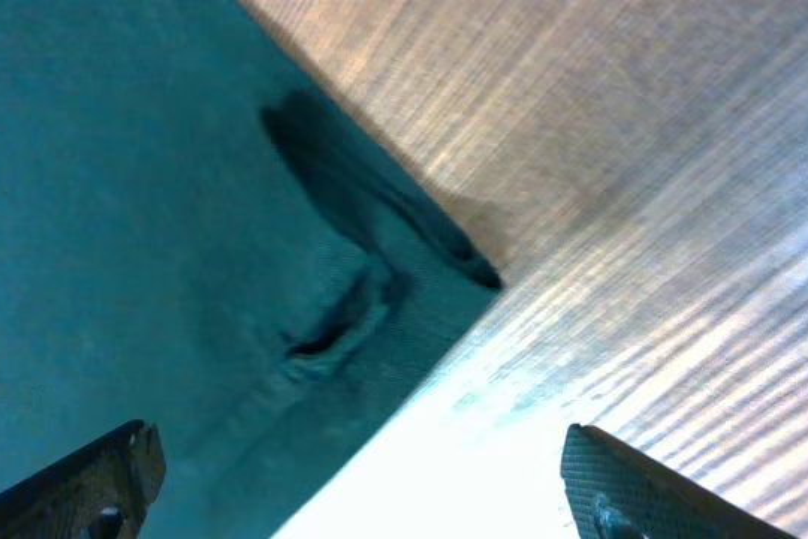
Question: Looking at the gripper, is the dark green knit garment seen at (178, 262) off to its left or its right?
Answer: Left, judging by the image.

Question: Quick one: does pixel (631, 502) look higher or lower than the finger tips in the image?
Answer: Pixel (631, 502) is lower in the image.

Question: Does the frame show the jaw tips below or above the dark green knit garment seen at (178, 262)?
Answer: The jaw tips appear below the dark green knit garment seen at (178, 262) in the frame.

